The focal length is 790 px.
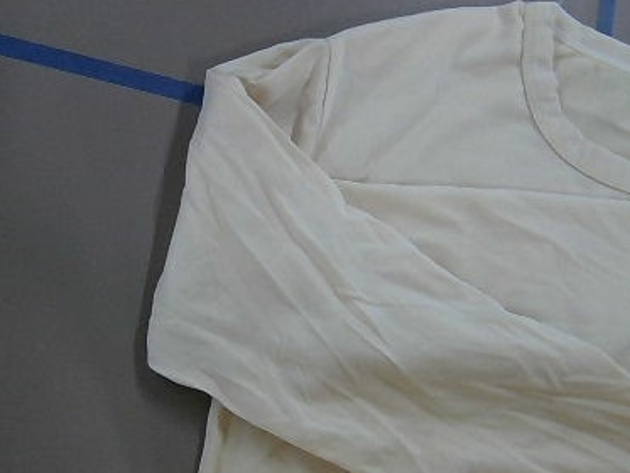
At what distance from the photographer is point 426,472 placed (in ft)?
1.265

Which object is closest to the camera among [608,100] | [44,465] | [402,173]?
[44,465]

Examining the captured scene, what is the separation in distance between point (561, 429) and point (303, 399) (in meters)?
0.137

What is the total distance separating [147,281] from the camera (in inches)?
14.67

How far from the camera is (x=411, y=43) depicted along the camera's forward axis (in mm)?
418

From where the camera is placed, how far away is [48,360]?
35.6 cm

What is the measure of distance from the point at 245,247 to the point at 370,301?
69mm

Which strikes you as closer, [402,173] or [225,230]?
[225,230]

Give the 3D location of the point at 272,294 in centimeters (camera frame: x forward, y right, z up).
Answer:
(38.0, -2.1, -2.8)

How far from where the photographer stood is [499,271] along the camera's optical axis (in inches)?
16.24

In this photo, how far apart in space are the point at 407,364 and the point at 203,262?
113mm

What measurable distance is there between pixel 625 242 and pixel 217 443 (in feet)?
0.797

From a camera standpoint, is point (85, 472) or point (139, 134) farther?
point (139, 134)

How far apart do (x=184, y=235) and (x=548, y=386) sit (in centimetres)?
20.0

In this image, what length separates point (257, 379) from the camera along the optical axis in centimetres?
37.2

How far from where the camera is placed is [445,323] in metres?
0.398

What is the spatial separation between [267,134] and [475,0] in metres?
0.146

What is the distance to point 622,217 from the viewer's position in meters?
0.435

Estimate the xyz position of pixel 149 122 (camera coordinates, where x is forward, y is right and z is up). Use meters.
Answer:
(0.384, -0.081, 0.056)

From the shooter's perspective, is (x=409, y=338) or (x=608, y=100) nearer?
(x=409, y=338)

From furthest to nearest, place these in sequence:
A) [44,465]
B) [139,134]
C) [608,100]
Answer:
1. [608,100]
2. [139,134]
3. [44,465]

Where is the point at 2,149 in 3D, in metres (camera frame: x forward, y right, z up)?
(0.364, -0.147, 0.041)

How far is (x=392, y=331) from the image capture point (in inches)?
15.37
